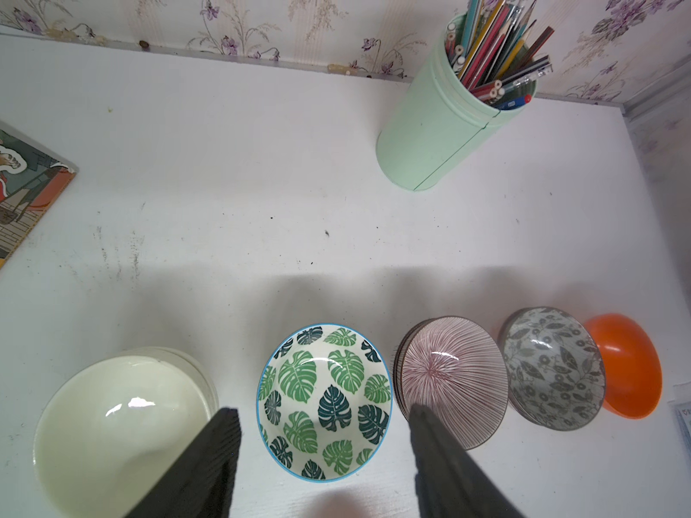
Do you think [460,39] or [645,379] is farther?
[645,379]

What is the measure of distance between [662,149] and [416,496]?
75.9 centimetres

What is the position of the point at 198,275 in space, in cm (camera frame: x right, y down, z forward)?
(-16.2, 1.7, 31.0)

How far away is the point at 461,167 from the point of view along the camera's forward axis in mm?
446

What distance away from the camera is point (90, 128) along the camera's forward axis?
310mm

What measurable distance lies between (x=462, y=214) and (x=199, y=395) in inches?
15.08

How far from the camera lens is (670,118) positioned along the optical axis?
60.0 centimetres

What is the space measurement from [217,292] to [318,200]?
160 mm

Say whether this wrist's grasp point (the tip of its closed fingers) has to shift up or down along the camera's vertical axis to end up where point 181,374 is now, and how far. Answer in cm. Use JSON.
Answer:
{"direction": "down", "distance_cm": 2.8}

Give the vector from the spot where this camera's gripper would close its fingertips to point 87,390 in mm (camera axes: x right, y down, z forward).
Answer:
(-176, 38, 99)

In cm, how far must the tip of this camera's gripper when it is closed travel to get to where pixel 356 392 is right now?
22.0

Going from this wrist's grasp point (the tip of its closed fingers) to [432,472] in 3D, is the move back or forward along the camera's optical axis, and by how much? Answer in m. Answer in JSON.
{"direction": "back", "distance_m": 0.017}

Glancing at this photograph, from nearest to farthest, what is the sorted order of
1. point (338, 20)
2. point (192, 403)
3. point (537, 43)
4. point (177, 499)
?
point (177, 499) < point (192, 403) < point (537, 43) < point (338, 20)

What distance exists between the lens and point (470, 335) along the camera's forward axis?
0.308m

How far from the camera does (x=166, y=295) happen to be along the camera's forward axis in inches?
11.69

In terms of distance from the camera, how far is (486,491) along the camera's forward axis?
0.064m

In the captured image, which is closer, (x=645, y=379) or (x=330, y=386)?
(x=330, y=386)

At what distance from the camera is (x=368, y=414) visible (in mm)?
284

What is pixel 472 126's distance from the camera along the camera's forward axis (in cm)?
28.2

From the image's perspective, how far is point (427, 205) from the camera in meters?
0.414

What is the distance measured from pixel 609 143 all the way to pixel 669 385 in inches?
14.90

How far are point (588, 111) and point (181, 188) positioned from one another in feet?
2.284

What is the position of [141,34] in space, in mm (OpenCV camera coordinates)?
(-265, -274, 357)

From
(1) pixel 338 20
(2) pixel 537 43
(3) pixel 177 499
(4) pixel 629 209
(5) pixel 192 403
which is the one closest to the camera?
(3) pixel 177 499

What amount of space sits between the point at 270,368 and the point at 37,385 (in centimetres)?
22.0

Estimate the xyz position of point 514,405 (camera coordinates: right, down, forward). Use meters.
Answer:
(0.175, 0.144, 0.319)

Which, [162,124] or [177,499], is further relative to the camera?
[162,124]
